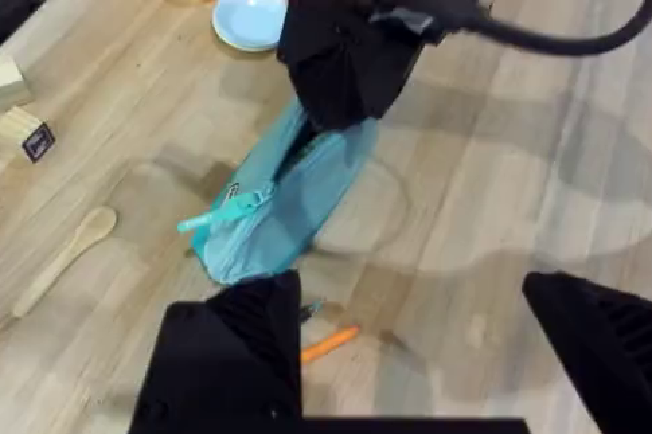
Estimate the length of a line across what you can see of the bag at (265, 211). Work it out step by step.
Real size ≈ 15.0 cm
Opposite edges: (207, 275), (340, 130)
Size in the image = √((340 - 207)² + (275 - 130)²) = 197 px
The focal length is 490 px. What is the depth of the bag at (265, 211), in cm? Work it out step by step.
Distance from the camera = focal length · real size / size in the image = 490 · 15.0 / 197 = 37.3 cm
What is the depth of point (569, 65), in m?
0.56
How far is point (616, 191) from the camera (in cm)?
50.3
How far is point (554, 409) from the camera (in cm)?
40.9
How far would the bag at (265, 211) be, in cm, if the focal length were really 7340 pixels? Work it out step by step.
Distance from the camera = focal length · real size / size in the image = 7340 · 15.0 / 197 = 558.9 cm
